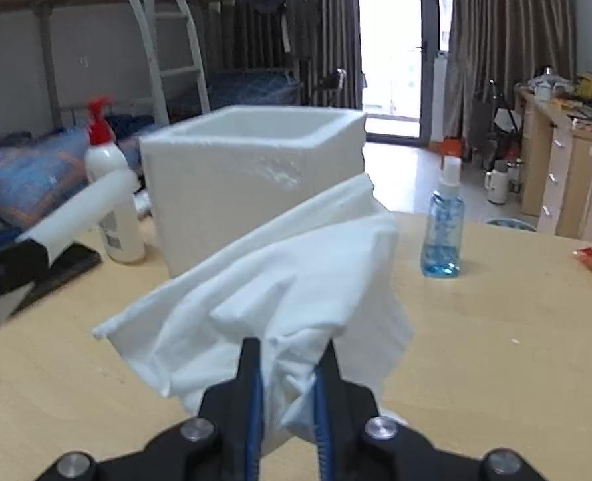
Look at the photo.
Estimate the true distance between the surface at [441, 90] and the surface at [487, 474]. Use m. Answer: They're about 3.84 m apart.
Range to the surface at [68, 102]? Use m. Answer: 2.38 m, roughly.
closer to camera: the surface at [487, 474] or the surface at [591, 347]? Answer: The surface at [487, 474] is nearer the lens.
